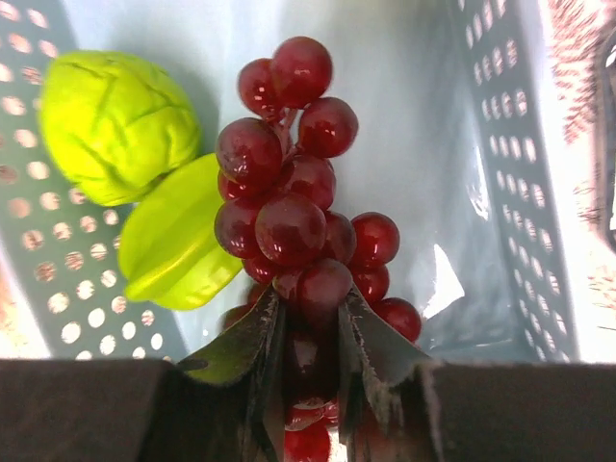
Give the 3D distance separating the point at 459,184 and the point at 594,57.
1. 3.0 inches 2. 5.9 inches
1
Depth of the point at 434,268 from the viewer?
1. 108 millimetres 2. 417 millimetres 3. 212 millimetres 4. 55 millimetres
3
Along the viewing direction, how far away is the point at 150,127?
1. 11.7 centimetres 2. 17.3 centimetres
2
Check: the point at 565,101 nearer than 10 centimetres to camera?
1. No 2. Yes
1
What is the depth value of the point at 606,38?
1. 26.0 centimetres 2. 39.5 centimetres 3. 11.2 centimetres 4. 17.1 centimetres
4
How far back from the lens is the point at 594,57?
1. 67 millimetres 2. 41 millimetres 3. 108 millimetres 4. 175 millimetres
4
